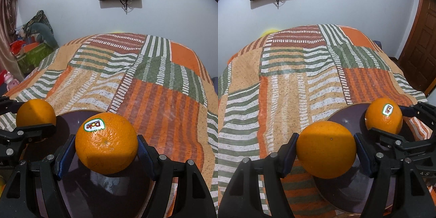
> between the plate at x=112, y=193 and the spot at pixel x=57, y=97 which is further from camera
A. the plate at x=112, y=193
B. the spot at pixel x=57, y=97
B.
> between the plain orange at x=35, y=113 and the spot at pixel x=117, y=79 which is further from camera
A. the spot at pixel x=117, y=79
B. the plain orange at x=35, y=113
A.
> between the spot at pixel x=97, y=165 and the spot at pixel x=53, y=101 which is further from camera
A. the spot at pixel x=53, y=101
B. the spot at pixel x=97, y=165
A.
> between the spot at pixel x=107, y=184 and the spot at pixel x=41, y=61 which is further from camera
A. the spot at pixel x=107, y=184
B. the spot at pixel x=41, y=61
B.
